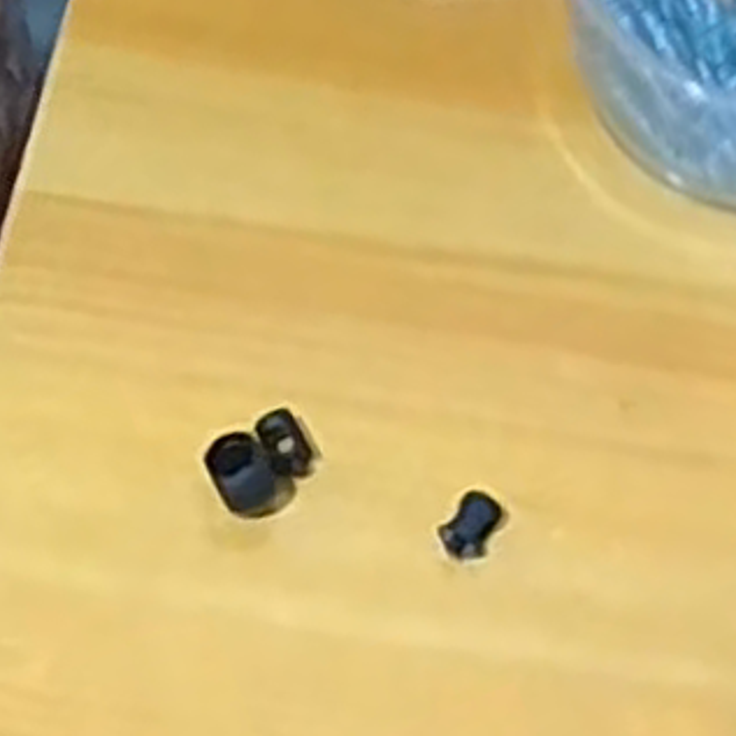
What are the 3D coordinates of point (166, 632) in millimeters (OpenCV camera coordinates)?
(-43, 57, 350)

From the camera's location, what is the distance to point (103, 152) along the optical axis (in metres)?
0.41

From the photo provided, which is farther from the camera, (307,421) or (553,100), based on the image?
(553,100)

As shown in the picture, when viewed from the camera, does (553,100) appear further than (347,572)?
Yes

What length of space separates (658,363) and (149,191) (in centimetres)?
13.2

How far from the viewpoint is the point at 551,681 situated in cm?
35.4

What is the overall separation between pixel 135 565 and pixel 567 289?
12.9 cm

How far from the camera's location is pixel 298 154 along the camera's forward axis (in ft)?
1.40

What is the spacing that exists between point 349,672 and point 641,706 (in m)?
0.06

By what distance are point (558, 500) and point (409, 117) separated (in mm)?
116

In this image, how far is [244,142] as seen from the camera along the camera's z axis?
0.42 metres

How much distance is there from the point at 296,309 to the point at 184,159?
2.07 inches

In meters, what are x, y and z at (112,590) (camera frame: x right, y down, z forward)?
(-0.055, 0.048, 0.353)

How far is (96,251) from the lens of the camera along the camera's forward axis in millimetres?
398

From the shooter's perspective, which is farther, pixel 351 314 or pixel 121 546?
pixel 351 314

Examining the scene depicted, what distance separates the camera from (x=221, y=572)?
1.175 feet

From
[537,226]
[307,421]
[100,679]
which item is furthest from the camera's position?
[537,226]

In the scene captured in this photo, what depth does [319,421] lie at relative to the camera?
1.249 feet

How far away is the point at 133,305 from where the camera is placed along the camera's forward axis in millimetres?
392

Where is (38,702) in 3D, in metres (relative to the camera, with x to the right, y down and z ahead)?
(-0.069, 0.070, 0.337)

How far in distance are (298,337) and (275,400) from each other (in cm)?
1.9

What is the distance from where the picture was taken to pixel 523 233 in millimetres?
418

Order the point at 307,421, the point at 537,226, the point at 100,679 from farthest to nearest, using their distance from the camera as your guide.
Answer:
the point at 537,226, the point at 307,421, the point at 100,679
